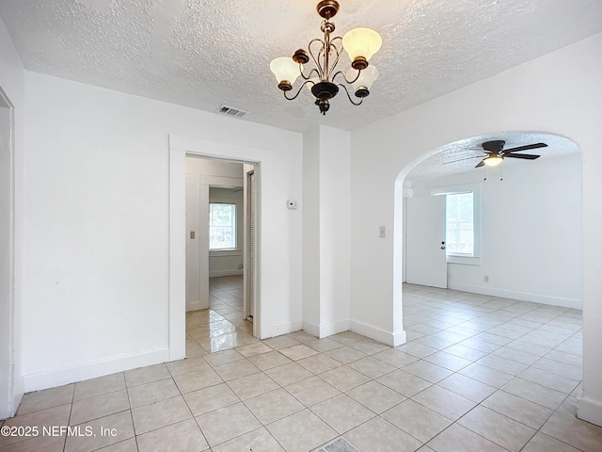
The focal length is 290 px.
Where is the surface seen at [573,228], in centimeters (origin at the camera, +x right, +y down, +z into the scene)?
(436, 4, 462)

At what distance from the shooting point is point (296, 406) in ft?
6.73

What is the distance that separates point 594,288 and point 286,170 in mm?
2868

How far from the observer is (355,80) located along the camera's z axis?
60.9 inches

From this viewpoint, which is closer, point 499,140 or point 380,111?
point 380,111

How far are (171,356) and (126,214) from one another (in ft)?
4.60

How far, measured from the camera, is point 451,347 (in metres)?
3.10

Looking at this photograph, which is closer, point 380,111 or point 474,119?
point 474,119

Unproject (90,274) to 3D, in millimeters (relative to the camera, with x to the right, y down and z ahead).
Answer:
(-1784, 411, 2445)

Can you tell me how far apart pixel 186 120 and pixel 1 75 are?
53.2 inches

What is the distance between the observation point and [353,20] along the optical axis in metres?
1.66

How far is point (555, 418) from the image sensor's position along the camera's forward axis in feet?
6.30

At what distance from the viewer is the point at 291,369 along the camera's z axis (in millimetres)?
2602

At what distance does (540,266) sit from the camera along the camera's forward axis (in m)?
4.96

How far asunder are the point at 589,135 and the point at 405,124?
1460 millimetres

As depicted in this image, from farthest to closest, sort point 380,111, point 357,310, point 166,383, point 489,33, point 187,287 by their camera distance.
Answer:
point 187,287 > point 357,310 > point 380,111 > point 166,383 > point 489,33

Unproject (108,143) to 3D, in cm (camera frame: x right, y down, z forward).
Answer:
(-169, -72, 253)

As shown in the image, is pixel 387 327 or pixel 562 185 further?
pixel 562 185

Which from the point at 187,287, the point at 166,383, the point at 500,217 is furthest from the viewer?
the point at 500,217

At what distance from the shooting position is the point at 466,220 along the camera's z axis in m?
6.03

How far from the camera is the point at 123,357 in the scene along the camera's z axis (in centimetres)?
255

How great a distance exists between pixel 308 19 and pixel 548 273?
560 centimetres

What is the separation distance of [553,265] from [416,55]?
4.79m
